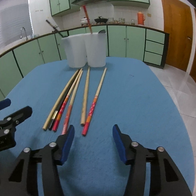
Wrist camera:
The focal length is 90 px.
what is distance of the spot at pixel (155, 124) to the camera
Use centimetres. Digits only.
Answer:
14
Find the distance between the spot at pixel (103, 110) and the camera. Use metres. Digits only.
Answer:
0.17
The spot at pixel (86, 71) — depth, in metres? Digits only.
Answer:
0.30
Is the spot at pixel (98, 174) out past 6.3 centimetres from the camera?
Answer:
Yes.
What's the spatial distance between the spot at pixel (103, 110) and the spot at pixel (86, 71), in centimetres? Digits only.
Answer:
18
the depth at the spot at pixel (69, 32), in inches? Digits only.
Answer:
66
